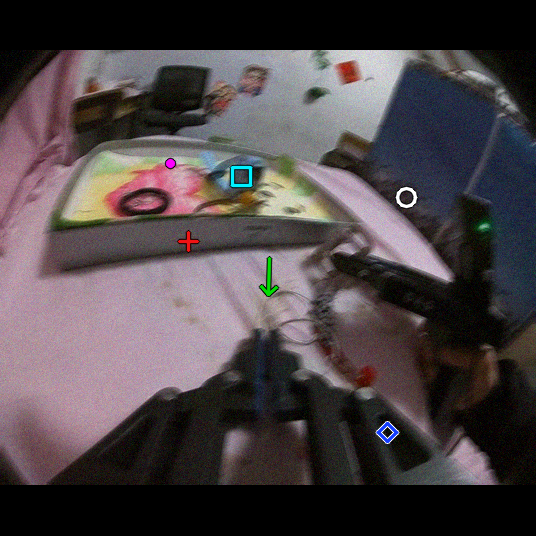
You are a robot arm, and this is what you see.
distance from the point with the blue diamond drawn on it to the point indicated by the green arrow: 11.3 centimeters
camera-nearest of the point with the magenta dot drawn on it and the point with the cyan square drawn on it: The point with the cyan square drawn on it
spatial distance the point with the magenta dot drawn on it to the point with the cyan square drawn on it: 14.7 centimeters
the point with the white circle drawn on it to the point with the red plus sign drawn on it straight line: 133.6 centimeters
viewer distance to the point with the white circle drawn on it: 96.3 centimeters
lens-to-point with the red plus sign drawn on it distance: 13.9 centimeters
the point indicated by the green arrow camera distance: 14.4 centimeters
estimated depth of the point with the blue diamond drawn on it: 4.8 centimeters
